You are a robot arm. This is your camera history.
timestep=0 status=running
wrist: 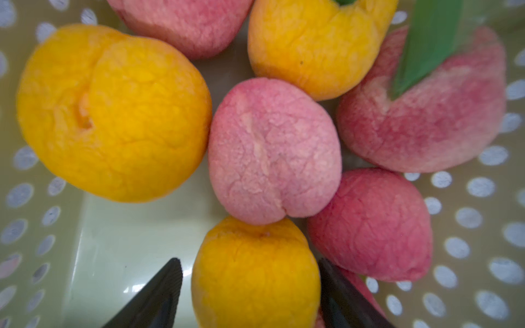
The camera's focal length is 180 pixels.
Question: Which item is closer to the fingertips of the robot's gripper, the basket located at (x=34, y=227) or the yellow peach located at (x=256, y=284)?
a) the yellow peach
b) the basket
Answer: a)

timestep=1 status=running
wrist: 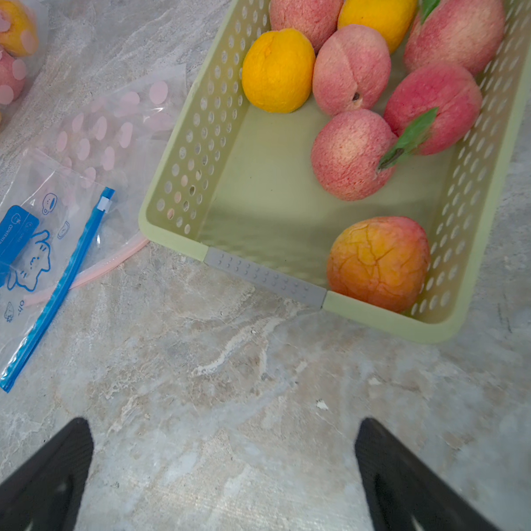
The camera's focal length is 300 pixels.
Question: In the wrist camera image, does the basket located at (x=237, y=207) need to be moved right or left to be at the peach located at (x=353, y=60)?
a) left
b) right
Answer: b)

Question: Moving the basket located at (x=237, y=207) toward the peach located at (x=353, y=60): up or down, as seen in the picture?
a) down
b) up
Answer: b)

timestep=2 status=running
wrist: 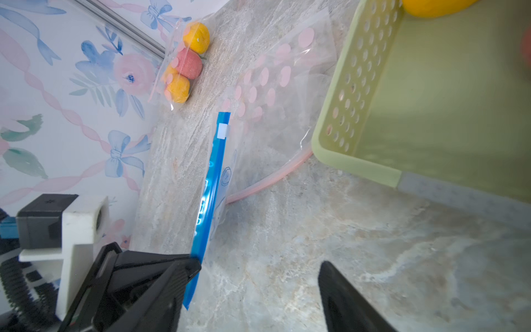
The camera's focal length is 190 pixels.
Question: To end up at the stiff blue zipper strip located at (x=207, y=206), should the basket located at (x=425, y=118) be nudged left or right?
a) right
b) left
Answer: b)

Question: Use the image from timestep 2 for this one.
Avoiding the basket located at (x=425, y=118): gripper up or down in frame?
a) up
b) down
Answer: b)

